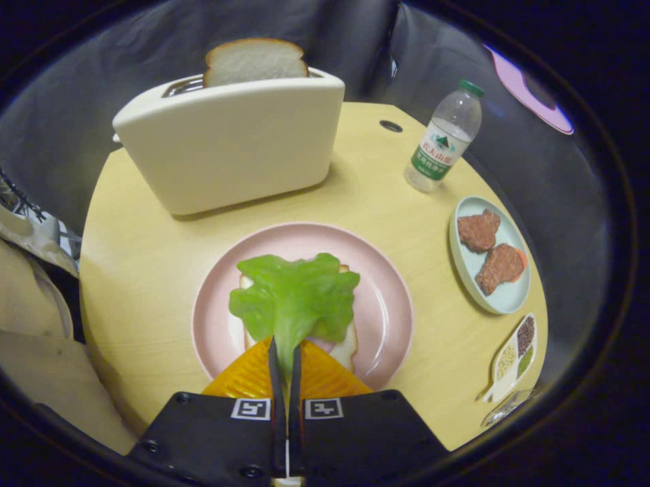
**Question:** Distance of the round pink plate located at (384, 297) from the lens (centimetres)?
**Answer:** 20.8 cm.

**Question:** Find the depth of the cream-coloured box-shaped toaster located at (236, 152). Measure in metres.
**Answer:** 0.176 m.

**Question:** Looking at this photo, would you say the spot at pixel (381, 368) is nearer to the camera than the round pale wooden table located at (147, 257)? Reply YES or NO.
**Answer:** YES.

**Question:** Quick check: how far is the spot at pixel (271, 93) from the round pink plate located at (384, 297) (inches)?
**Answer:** 9.1 in.

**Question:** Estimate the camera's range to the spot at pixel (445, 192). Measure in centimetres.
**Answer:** 33.1 cm.

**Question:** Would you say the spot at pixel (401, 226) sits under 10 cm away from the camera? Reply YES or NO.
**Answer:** NO.

